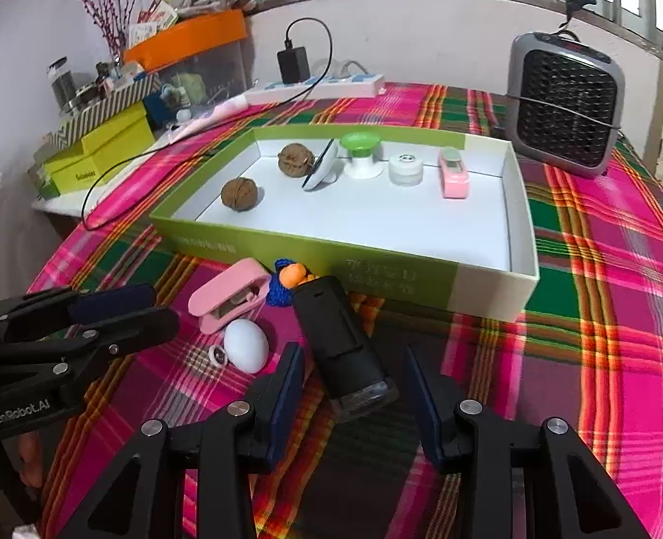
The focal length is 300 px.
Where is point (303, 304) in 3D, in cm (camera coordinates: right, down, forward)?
(-1.3, 1.6, 13.6)

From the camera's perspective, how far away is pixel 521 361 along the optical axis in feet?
0.379

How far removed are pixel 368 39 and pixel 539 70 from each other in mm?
428

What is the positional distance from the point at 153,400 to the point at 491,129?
1.316ft

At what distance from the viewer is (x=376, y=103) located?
37.6cm

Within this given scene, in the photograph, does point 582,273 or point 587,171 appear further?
point 587,171

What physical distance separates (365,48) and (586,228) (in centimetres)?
53.9

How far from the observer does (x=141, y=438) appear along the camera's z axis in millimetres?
60

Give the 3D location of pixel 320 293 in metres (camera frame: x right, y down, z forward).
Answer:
(-0.005, 0.011, 0.139)

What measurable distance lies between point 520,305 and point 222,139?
0.398 metres

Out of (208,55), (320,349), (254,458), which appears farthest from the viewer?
(208,55)

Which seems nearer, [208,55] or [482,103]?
[482,103]

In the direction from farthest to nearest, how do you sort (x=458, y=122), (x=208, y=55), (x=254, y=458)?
(x=208, y=55) > (x=458, y=122) > (x=254, y=458)

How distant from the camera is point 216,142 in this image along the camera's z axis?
36.4 centimetres

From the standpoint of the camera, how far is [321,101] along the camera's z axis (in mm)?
416

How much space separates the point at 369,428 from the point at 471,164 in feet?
0.688

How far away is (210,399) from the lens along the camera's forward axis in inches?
5.09

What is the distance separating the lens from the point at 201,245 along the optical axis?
0.600 ft

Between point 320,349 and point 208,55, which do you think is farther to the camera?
point 208,55

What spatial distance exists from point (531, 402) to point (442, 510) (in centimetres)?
6.2

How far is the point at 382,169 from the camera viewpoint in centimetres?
23.5

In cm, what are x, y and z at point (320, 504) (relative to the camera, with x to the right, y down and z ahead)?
(-0.6, 9.3, 9.1)

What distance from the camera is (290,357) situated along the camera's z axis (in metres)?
0.105
